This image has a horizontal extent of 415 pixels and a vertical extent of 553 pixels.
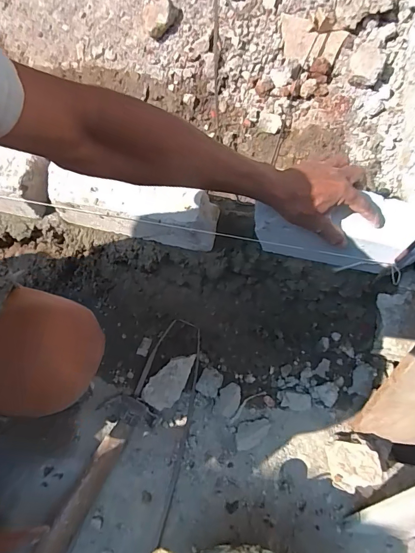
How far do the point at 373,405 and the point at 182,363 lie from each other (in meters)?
0.30

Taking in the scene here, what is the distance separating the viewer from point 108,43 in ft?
2.53

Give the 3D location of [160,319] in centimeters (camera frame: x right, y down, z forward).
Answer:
(-8.3, 7.5, 66.6)

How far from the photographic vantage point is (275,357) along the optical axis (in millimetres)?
646

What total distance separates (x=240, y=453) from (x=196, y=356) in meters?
0.17

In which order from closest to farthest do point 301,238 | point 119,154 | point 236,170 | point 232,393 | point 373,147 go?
point 119,154 → point 236,170 → point 301,238 → point 232,393 → point 373,147

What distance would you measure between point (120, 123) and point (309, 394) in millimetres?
509

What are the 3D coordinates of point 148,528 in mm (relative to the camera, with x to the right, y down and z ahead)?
(-90, 385, 580)

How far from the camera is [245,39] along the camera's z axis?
2.481 feet

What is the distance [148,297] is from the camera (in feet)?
2.19

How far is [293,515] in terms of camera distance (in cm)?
59.2

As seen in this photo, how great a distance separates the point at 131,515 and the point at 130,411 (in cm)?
15.3

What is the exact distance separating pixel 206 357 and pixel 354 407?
0.27m

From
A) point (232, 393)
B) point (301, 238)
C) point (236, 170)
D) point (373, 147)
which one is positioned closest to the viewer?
point (236, 170)

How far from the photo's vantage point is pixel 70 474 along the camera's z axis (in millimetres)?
593

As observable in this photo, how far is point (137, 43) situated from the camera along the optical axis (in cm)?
76.8

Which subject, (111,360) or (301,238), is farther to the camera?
(111,360)

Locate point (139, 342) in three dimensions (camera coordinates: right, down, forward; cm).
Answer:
(-11.9, 11.5, 66.1)

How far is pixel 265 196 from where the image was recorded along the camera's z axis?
44.2 centimetres

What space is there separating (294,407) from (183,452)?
0.643 ft

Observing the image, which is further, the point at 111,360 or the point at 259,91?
the point at 259,91

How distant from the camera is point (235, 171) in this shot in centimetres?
39.8

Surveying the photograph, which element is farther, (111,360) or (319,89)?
(319,89)
